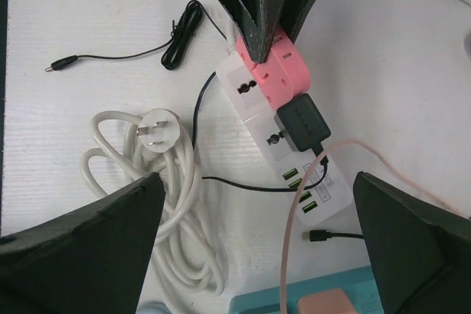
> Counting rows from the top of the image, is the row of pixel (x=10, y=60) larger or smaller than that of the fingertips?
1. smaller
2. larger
1
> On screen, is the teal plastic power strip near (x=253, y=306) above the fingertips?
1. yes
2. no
2
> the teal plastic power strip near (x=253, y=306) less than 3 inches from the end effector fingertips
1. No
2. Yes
1
